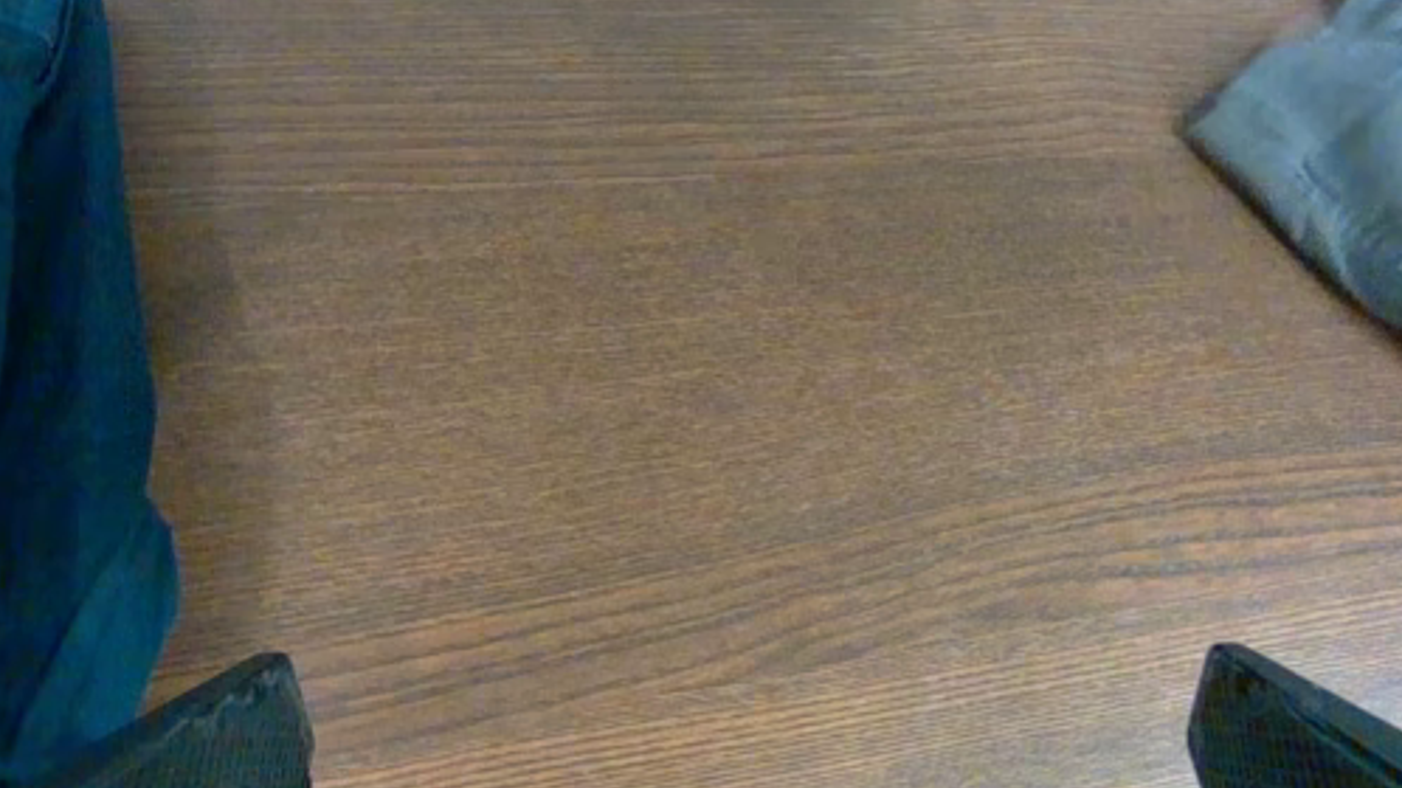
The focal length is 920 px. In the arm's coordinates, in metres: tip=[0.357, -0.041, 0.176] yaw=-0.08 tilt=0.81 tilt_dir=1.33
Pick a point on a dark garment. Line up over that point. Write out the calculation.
Dark garment: pixel (12, 544)
Going straight down, the gripper lands at: (653, 696)
Offset right in the image ≈ -0.159 m
Offset up in the image ≈ 0.033 m
Image right, in the arm's axes = (cos(yaw), sin(yaw)) = (cos(-0.08), sin(-0.08)) = (0.997, -0.080)
Image up, in the arm's axes = (-sin(yaw), cos(yaw)) = (0.080, 0.997)
Move = offset right × image right + offset up × image up = -0.159 × (0.997, -0.080) + 0.033 × (0.080, 0.997) = (-0.156, 0.046) m
Target = tip + move = (0.357, -0.041) + (-0.156, 0.046) = (0.201, 0.005) m
Length of the move = √((-0.156)² + 0.046²) = 0.163 m
Already lined up (within 0.02 m)? 0.163 ≥ 0.02, so no
